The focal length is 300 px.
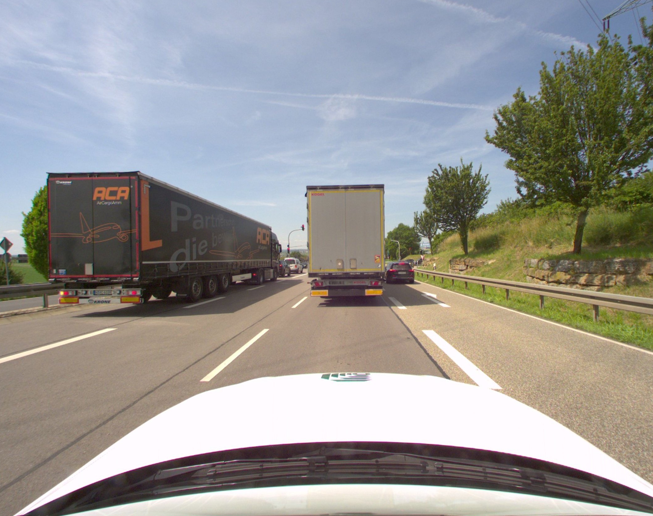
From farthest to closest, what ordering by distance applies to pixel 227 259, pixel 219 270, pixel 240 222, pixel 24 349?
1. pixel 240 222
2. pixel 227 259
3. pixel 219 270
4. pixel 24 349

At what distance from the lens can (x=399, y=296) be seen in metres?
12.4

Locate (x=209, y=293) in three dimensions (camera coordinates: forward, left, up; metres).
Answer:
(12.56, 4.77, -1.45)

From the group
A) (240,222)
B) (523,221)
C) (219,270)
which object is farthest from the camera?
(523,221)

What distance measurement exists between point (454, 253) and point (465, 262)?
292 inches

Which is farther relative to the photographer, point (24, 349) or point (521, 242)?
point (521, 242)

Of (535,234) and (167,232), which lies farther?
(535,234)

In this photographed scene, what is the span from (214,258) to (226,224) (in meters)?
2.04

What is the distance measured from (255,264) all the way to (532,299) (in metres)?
14.1

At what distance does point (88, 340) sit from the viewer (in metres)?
6.14

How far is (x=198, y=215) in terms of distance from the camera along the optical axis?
37.9 ft

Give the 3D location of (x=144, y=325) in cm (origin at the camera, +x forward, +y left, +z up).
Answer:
(772, 450, -167)

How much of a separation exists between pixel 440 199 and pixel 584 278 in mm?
12823

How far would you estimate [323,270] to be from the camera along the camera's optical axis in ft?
32.2

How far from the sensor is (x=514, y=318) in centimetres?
749

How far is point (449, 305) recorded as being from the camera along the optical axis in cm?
991

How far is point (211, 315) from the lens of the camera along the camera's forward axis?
8.79m

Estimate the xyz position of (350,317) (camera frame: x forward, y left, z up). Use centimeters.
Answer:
(810, -67, -158)

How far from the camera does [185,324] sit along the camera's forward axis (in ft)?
25.0

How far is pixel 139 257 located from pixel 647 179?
20.0 meters

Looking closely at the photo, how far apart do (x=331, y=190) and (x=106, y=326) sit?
7184 mm

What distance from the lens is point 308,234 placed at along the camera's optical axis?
9.96 meters

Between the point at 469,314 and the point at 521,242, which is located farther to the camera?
the point at 521,242
